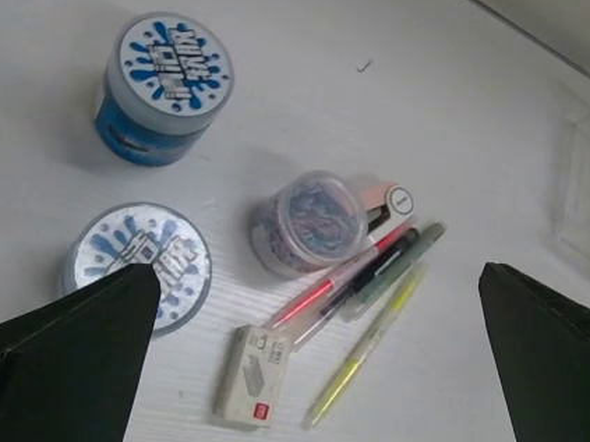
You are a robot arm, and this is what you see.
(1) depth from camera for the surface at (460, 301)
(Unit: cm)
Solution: Its depth is about 43.0 centimetres.
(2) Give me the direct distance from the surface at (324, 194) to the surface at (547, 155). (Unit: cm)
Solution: Around 31.4 centimetres.
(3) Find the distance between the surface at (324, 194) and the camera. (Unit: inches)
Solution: It's about 13.4 inches away.
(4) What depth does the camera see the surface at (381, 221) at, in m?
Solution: Approximately 0.387 metres.
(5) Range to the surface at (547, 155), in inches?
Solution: The surface at (547, 155) sits about 21.1 inches away.
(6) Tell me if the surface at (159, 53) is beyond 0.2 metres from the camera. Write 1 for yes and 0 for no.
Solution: 1
